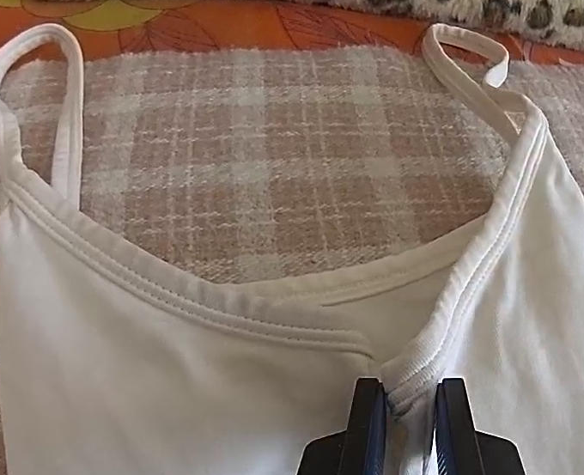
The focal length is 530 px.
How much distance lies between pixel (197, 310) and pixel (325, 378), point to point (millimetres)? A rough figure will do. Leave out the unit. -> 38
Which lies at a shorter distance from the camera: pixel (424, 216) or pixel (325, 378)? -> pixel (325, 378)
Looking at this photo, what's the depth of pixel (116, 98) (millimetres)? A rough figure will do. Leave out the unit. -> 193
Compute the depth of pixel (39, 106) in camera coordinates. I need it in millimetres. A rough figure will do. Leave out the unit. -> 187
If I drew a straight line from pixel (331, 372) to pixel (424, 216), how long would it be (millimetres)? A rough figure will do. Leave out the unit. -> 70
